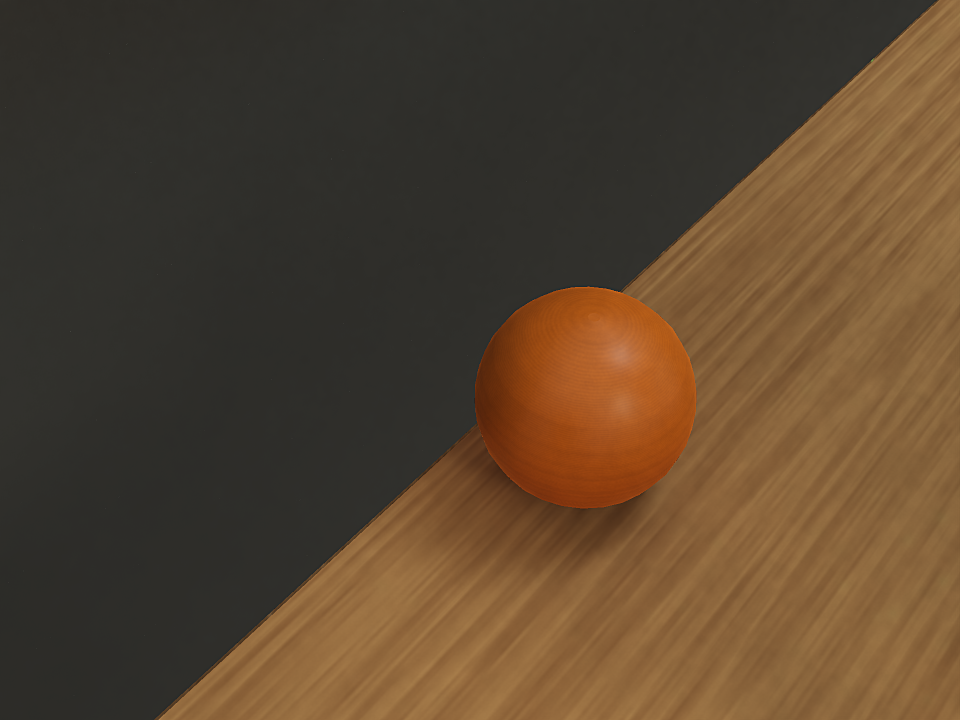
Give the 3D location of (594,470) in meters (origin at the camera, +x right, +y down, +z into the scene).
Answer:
(0.032, 0.031, 0.356)

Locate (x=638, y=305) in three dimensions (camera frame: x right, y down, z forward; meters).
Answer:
(0.046, -0.016, 0.370)

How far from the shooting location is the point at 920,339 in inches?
17.78

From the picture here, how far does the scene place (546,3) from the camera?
698mm

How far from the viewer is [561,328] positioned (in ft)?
1.172

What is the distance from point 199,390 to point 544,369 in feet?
0.981

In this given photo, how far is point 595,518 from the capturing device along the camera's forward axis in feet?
1.287

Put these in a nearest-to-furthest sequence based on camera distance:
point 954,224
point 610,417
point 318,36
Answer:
point 610,417 → point 954,224 → point 318,36

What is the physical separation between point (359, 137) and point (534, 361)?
0.962 feet

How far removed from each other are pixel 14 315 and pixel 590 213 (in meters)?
0.468

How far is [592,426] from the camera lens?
0.350 metres

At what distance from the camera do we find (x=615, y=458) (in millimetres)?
354

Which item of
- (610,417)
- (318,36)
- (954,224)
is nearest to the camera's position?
(610,417)

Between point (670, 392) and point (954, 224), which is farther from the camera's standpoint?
point (954, 224)

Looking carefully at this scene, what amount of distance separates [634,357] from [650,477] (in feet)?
0.122

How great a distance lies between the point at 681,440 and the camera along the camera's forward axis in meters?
0.367

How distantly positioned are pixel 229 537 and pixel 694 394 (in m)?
0.390

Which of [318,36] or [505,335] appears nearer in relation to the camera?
[505,335]

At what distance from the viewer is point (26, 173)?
464mm

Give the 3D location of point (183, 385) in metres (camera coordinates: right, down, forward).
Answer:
(-0.140, 0.012, 0.598)

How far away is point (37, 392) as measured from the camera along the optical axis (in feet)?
1.712

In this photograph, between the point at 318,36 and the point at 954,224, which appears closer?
the point at 954,224

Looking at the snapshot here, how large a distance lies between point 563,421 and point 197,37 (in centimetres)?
24.8
